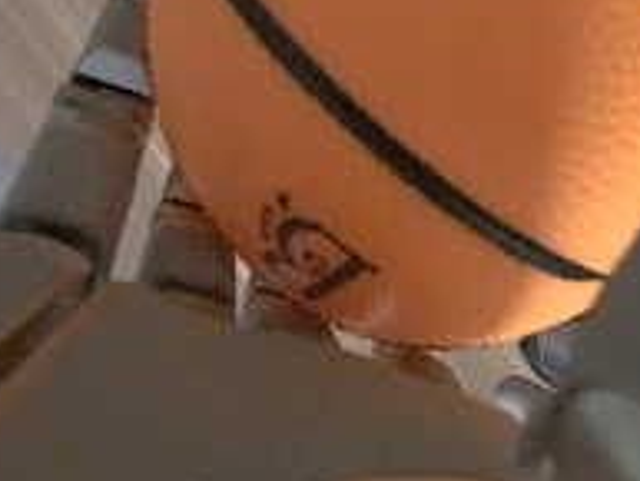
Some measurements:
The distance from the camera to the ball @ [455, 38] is 0.094 m.
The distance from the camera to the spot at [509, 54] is 0.093 m.
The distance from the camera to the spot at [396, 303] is 0.115 m.
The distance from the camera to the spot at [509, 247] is 0.102 m.
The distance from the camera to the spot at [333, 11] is 0.098 m.
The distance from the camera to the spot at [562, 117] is 0.095 m.
